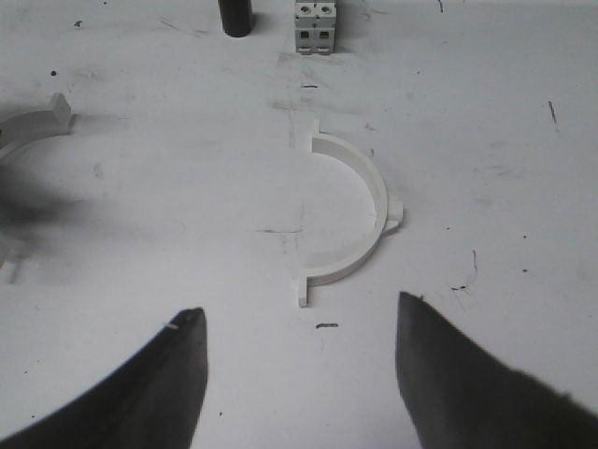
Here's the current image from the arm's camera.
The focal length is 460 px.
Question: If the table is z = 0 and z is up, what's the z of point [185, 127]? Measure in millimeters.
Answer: 0

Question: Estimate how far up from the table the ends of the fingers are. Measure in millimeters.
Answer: 200

